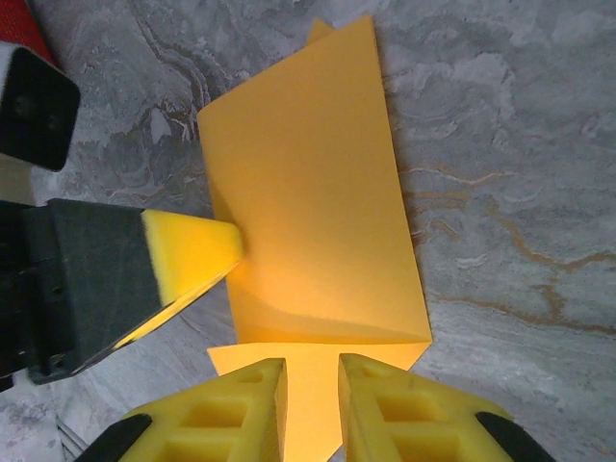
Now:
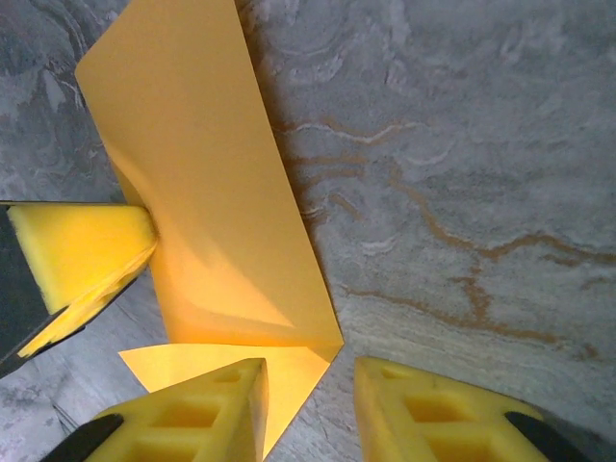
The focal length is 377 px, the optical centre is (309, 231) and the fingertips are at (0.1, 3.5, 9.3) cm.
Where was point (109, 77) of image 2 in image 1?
[232, 120]
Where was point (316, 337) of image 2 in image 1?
[405, 336]
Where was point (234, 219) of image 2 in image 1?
[339, 238]
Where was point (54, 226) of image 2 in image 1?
[175, 231]
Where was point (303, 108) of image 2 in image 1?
[417, 156]
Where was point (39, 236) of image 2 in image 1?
[164, 236]
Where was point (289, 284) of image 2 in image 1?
[383, 292]
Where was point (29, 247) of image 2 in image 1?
[154, 245]
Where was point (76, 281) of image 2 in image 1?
[185, 280]
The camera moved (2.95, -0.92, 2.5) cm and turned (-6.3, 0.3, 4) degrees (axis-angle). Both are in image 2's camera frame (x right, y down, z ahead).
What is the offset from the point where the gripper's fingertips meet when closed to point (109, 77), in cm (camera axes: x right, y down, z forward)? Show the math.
Same point in image 1: (232, 120)
Lens distortion: small
Without the rotation = (232, 120) rotated by (6.3, -0.3, -4) degrees = (218, 79)
Parallax in x = 218 - 109 = 109 px
Pixels from centre = 218 - 309 = -91 px
Depth = (focal length · move right - pixels from centre · move ahead) / parallax = (377 · 2.95 - (-91) · 2.5) / 109 = (1112.15 - (-227.5)) / 109 = 1339.65 / 109 = 12.3 cm
Right of the camera = (x - centre x) · depth / focal length = (109 - 309) · 12.3 / 377 = -6.5 cm
Down from the camera = (y - centre y) · depth / focal length = (77 - 231) · 12.3 / 377 = -5.0 cm
Offset = (right, down, depth) - fingertips = (-6.5, -5.0, 12.3) - (0.1, 3.5, 9.3) = (-6.6, -8.5, 3.0) cm
Between the fingers? no
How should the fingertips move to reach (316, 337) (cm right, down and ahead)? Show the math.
Same point in image 1: (405, 336)
Lens distortion: small
Without the rotation = (405, 336) rotated by (6.3, -0.3, -4) degrees = (406, 286)
Parallax in x = 406 - 316 = 90 px
Pixels from centre = 406 - 309 = 97 px
Depth = (focal length · move right - pixels from centre · move ahead) / parallax = (377 · 2.95 - 97 · 2.5) / 90 = (1112.15 - 242.5) / 90 = 869.65 / 90 = 9.7 cm
Right of the camera = (x - centre x) · depth / focal length = (316 - 309) · 9.7 / 377 = 0.2 cm
Down from the camera = (y - centre y) · depth / focal length = (337 - 231) · 9.7 / 377 = 2.7 cm
Offset = (right, down, depth) - fingertips = (0.2, 2.7, 9.7) - (0.1, 3.5, 9.3) = (0.1, -0.8, 0.4) cm
Between the fingers? maybe
